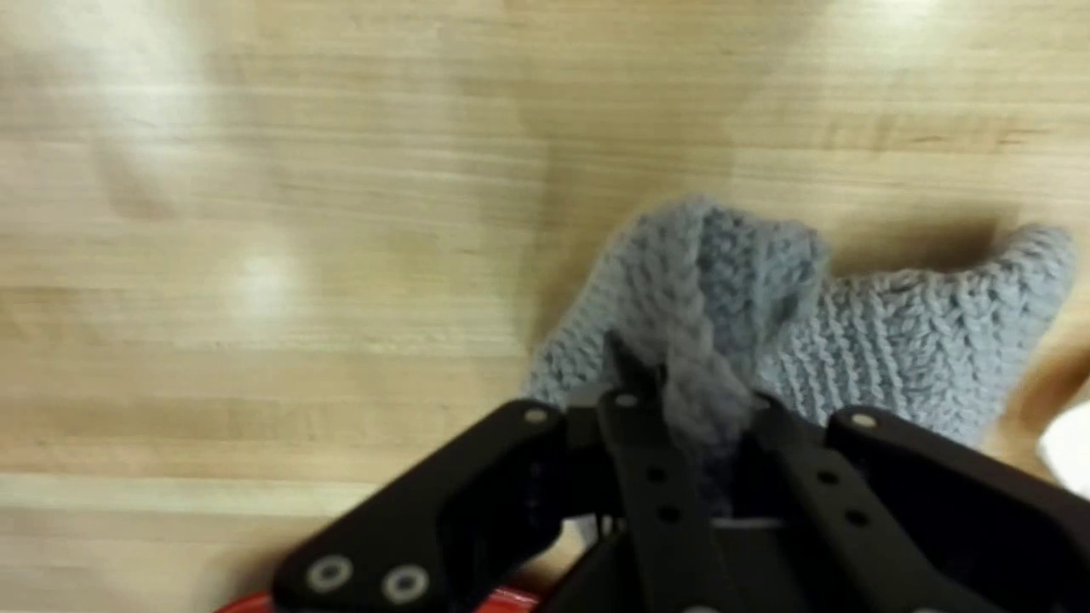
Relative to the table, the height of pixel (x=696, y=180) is 0.0 inches.
